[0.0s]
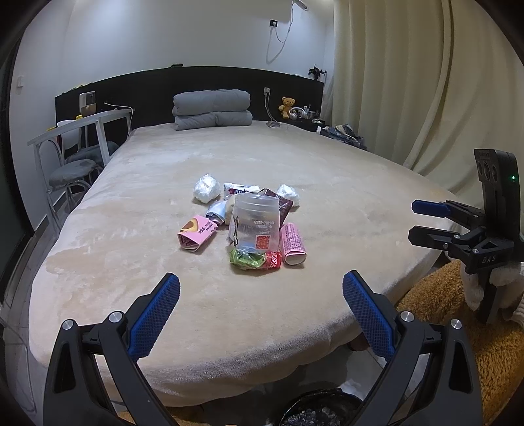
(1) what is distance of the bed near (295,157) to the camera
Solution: 72.9 cm.
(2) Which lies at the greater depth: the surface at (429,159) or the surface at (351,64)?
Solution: The surface at (351,64).
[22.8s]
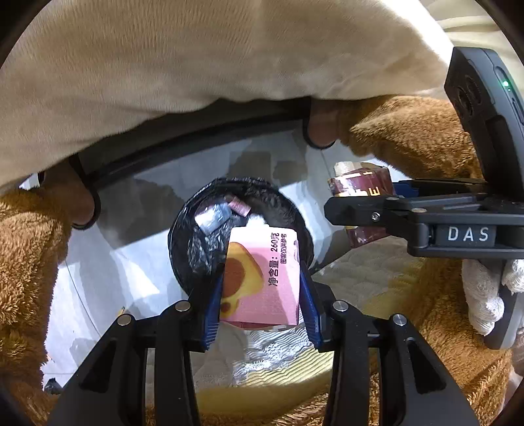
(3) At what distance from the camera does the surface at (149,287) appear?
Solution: 39.9 cm.
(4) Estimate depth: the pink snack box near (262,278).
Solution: 10.0 cm.
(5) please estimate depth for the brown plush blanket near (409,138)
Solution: 21.2 cm.
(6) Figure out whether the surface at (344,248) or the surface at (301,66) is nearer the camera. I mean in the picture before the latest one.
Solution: The surface at (344,248).
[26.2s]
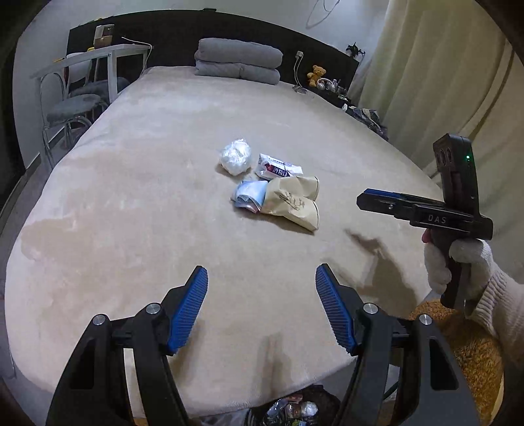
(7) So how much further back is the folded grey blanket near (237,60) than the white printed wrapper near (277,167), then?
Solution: 77.6 cm.
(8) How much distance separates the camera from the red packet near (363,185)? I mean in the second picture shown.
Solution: 12.0 cm.
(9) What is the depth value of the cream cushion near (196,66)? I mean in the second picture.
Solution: 10.7 cm.
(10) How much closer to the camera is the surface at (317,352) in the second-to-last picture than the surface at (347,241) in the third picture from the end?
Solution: 15.2 cm.
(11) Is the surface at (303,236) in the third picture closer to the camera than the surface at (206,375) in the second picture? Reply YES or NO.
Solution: NO.
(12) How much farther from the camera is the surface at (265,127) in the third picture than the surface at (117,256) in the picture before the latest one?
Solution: 12.5 cm.
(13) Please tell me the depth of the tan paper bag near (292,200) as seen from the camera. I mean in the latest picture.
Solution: 26.4 cm.
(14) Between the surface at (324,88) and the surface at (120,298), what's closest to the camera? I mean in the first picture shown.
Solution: The surface at (120,298).
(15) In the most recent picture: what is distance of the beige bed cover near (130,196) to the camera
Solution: 22.6 cm.
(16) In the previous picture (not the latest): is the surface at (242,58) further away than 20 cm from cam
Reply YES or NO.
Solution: NO.
